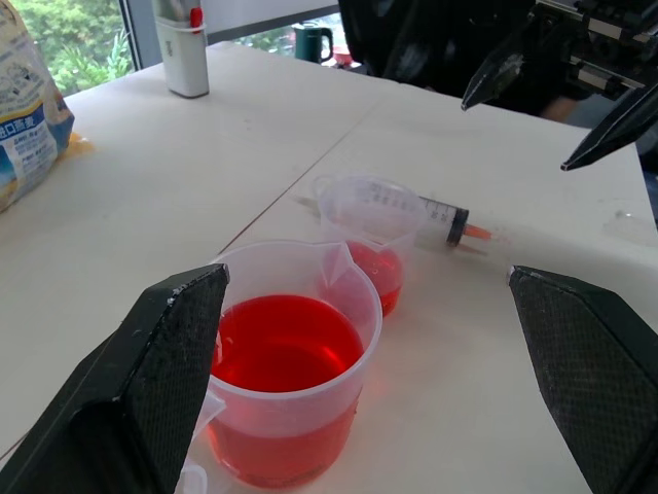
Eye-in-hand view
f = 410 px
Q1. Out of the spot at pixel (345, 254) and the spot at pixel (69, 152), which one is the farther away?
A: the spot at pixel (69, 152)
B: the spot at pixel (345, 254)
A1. A

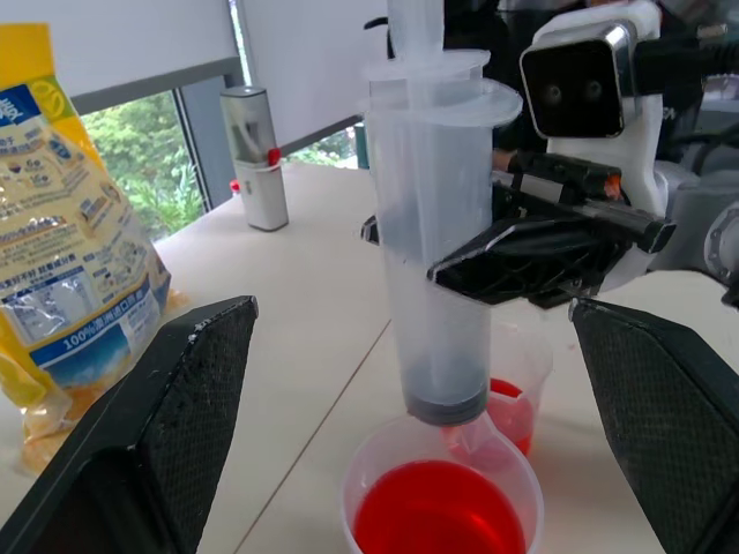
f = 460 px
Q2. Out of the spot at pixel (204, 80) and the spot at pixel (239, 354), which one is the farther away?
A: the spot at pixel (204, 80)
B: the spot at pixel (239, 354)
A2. A

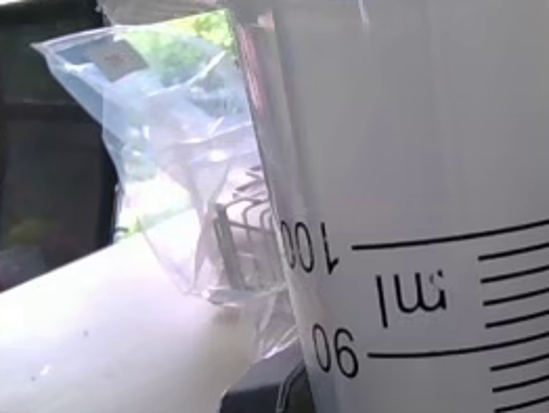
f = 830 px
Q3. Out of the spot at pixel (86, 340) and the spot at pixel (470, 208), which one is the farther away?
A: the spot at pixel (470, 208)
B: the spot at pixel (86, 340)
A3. B

